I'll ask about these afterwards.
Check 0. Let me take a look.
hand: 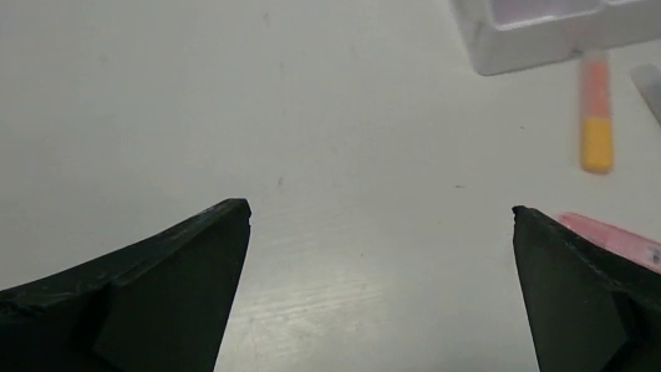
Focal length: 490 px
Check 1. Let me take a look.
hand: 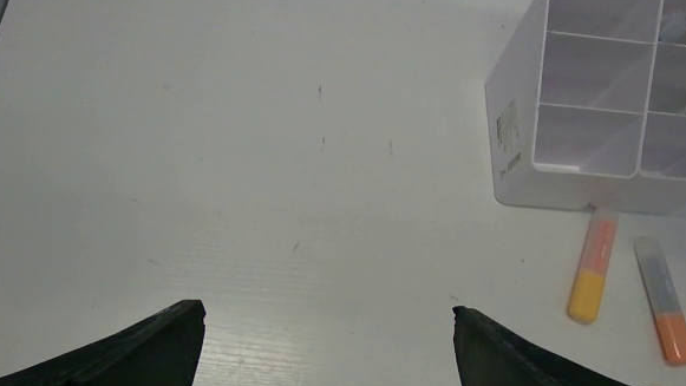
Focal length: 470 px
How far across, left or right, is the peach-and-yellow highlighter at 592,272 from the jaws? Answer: Right: 22.5 cm.
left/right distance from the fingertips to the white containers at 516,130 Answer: Right: 15.0 cm.
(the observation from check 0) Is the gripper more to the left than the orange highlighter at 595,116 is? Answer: Yes.
